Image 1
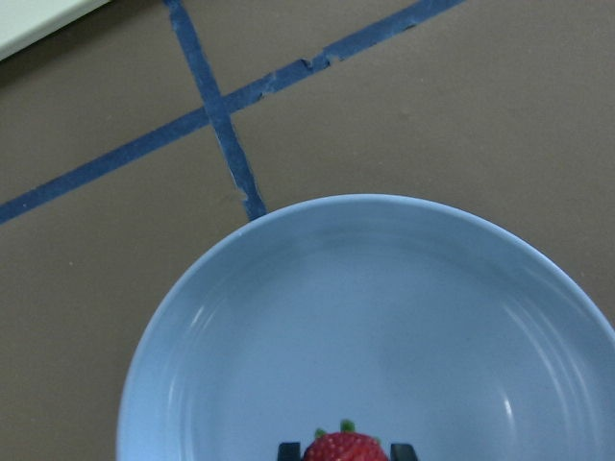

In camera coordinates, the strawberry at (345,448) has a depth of 14 cm.
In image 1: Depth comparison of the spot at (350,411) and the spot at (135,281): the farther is the spot at (135,281).
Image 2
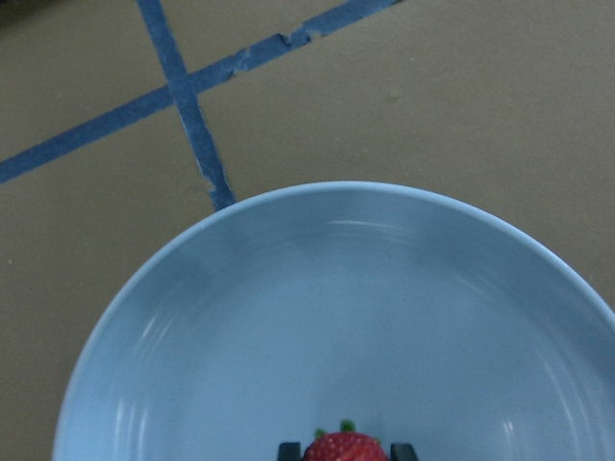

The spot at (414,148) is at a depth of 17 cm.
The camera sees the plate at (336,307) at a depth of 16 cm.
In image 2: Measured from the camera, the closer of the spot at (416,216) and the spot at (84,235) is the spot at (416,216).
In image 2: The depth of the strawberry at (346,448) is 14 cm.
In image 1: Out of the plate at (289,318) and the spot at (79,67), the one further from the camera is the spot at (79,67).
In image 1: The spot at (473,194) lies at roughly 19 cm from the camera.
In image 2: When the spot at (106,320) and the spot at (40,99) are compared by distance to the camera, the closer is the spot at (106,320).
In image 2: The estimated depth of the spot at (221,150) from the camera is 18 cm.
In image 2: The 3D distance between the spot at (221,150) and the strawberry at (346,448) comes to 12 cm.
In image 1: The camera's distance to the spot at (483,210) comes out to 19 cm.
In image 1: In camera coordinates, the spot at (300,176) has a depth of 20 cm.
